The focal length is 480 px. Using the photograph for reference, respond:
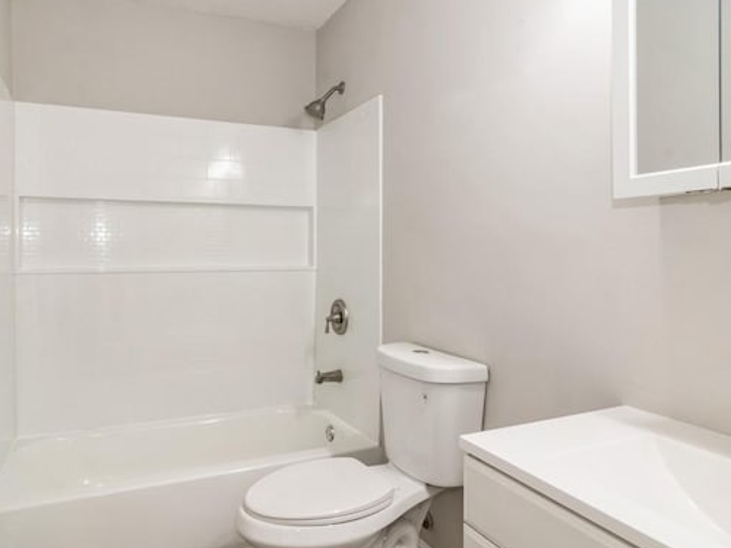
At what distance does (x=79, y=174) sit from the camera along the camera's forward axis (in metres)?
2.22

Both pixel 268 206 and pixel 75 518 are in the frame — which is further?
pixel 268 206

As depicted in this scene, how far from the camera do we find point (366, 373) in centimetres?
223

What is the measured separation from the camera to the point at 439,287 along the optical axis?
1759 millimetres

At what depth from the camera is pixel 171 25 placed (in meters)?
2.46

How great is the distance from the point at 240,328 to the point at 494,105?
1.71 m

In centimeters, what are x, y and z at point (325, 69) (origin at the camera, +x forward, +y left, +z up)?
(267, 23, 113)

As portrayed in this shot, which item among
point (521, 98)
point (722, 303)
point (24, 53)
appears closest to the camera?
point (722, 303)

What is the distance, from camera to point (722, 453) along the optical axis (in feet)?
2.92

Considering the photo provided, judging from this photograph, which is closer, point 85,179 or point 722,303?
point 722,303

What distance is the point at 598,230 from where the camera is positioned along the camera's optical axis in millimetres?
1214

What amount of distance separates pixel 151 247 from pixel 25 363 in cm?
77

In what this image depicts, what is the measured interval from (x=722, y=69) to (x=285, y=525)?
1465 mm

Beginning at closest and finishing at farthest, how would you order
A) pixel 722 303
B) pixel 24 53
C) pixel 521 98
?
pixel 722 303, pixel 521 98, pixel 24 53

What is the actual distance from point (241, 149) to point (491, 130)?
1.49m

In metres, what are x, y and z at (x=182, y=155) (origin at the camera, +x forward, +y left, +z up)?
(2.43, 0.94, 0.61)

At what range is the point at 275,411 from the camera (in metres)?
2.61

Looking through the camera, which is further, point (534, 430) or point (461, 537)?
point (461, 537)

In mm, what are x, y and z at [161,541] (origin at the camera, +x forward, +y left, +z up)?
(1732, 749, -979)

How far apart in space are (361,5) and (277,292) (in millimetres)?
1507

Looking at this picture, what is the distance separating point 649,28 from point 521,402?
975 mm

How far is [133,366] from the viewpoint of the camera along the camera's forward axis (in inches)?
92.4

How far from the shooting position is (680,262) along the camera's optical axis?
3.44 feet
